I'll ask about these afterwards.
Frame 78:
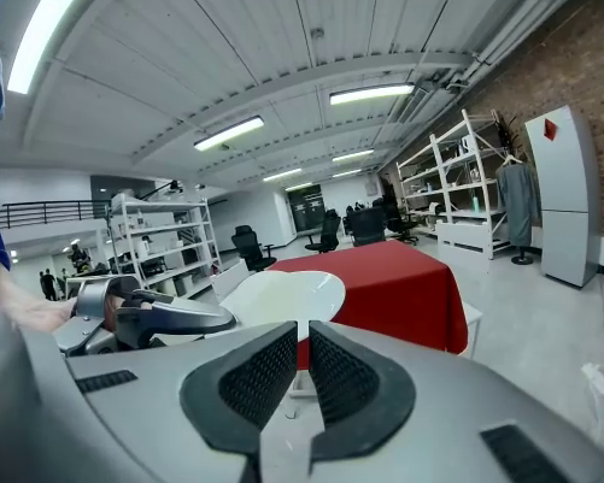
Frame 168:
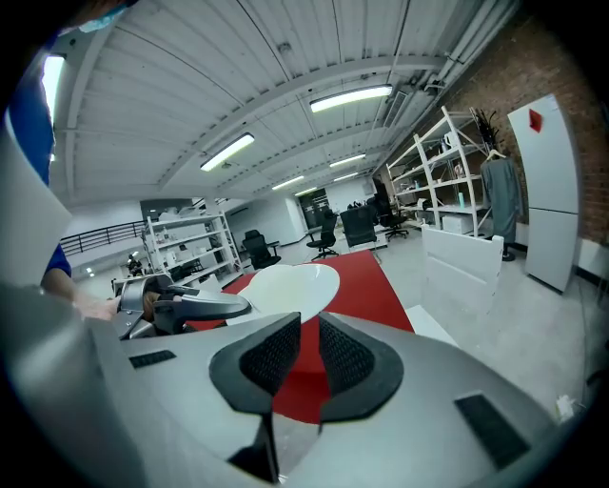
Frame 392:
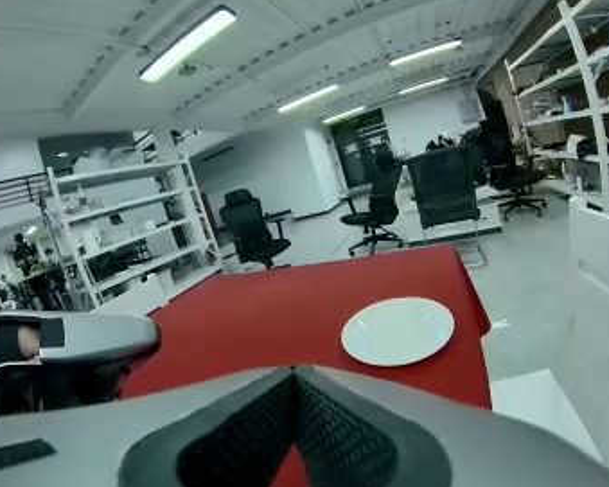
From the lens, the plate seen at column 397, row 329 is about 0.4 m away.
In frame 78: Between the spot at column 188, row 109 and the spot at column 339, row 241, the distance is 3.7 m.
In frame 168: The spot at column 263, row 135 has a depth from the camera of 2.5 m.
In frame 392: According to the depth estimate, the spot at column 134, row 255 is 4.6 m from the camera.
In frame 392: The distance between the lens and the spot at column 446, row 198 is 2.0 m.
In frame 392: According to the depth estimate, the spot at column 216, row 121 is 5.0 m from the camera.
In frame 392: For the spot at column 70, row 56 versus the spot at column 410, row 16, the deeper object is the spot at column 410, row 16.
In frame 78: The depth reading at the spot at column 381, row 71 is 2.0 m.
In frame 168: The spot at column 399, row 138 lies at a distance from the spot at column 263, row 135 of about 4.0 m.
